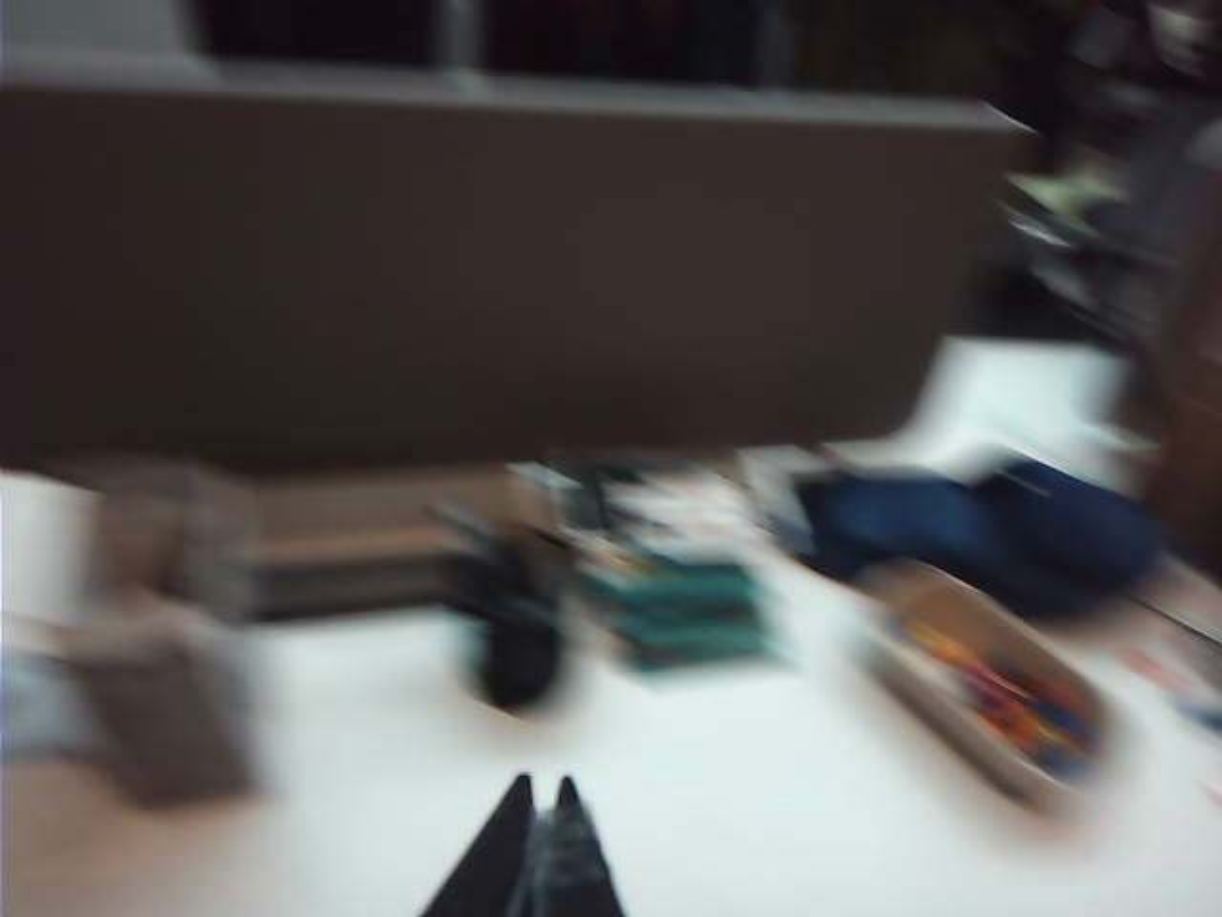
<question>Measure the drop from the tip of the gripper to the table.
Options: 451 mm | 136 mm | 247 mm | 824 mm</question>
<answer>451 mm</answer>
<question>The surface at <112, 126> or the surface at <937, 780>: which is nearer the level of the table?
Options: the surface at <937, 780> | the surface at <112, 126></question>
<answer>the surface at <937, 780></answer>
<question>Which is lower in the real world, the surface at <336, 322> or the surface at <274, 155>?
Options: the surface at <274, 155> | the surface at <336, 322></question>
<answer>the surface at <336, 322></answer>
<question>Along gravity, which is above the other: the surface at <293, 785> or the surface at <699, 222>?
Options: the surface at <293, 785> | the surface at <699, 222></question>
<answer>the surface at <699, 222></answer>
